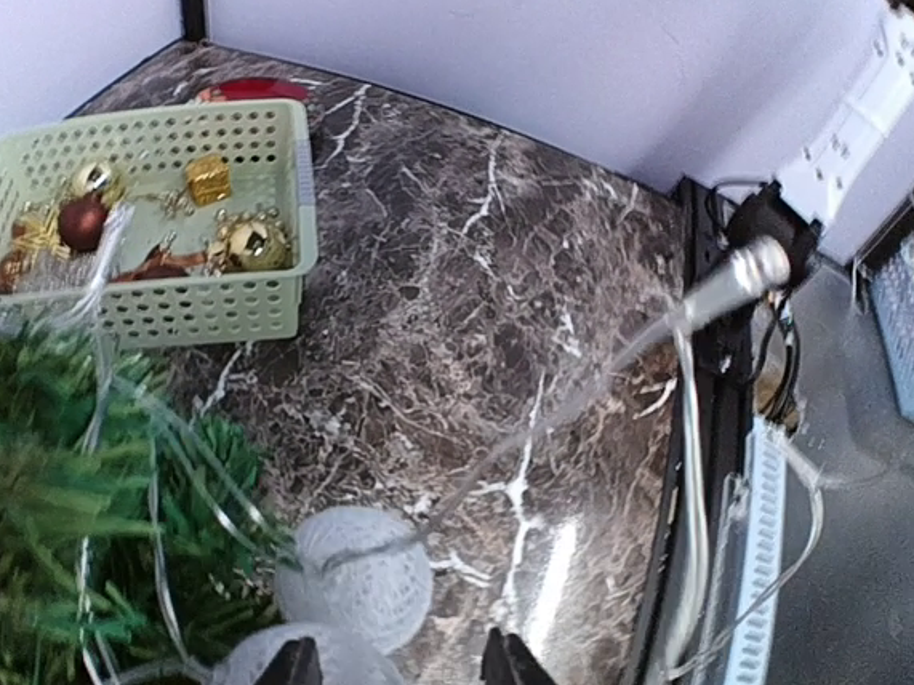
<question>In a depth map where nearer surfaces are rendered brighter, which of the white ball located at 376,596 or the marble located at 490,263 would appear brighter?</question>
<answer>the white ball</answer>
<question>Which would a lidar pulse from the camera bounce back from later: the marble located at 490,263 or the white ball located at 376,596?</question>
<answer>the marble</answer>
